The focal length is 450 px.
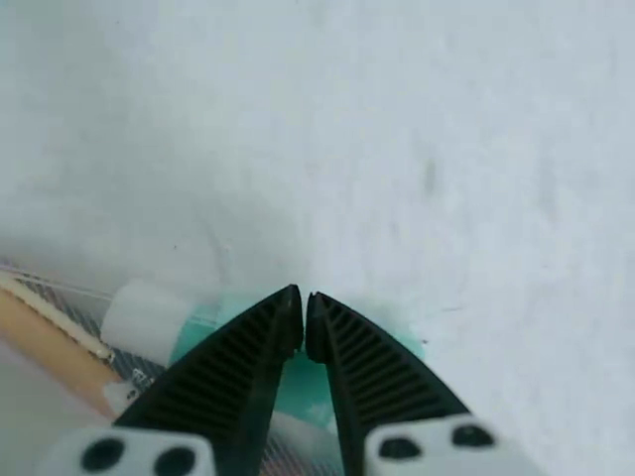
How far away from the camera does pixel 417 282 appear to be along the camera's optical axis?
0.16 meters

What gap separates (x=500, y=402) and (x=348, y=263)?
0.243ft

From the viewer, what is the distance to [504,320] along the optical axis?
16.1 centimetres

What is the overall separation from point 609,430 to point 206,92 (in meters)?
0.19

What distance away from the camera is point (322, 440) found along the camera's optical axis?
6.12 inches

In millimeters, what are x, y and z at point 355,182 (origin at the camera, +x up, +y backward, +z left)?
(20, -159, -10)

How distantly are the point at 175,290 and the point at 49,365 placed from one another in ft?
0.16

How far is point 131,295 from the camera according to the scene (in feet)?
0.49

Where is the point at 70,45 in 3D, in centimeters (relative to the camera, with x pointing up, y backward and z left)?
(6.6, -15.3, 8.8)

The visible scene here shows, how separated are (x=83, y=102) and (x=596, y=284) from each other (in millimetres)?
190

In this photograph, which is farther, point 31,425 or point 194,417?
point 31,425

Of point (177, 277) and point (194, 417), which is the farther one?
point (177, 277)

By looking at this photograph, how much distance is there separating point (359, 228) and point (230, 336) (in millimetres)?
67

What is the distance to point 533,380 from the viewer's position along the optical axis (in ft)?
0.53

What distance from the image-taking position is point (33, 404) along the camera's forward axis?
0.521 ft

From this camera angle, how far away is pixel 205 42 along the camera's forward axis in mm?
154

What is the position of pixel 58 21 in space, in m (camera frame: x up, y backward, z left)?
(0.074, -0.152, 0.092)

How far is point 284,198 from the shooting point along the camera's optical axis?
0.16 m

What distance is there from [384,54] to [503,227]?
0.07 metres

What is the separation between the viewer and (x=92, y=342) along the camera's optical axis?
0.15 metres
